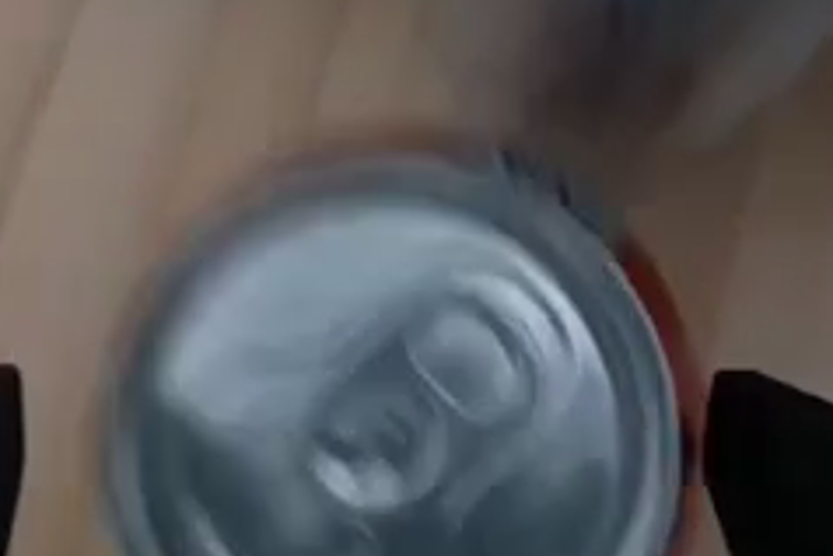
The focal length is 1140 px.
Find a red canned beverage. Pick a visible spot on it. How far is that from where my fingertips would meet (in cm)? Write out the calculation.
Where the fingertips would meet: at (378, 427), depth ≈ 11.0 cm
Red canned beverage: at (400, 445), depth ≈ 10.5 cm
Ahead = object depth − fingertip depth = 10.5 − 11.0 = -0.5 cm
Right of the fingertips ≈ 0.2 cm
Down from the fingertips ≈ 0.1 cm
Distance = √(ahead² + right² + down²) = √((-0.5)² + 0.2² + 0.1²) = 0.5 cm
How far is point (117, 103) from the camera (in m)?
0.237
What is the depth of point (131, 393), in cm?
11.0
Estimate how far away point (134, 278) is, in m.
0.232
